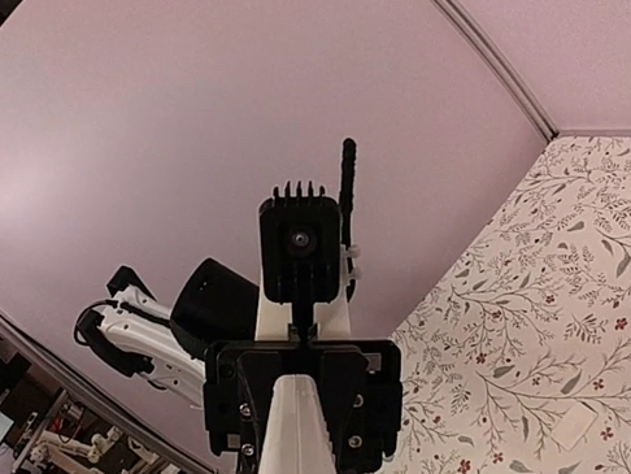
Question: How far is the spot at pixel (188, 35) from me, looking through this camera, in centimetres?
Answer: Around 68.9 centimetres.

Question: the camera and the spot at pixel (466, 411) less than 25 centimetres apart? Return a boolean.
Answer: False

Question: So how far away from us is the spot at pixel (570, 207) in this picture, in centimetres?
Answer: Estimated at 63.6 centimetres.

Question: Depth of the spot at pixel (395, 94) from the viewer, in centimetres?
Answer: 78.7 centimetres or so.

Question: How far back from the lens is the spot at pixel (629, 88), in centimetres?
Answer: The camera is 57.3 centimetres from the spot at pixel (629, 88).

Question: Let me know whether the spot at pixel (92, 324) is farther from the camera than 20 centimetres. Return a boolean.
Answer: True

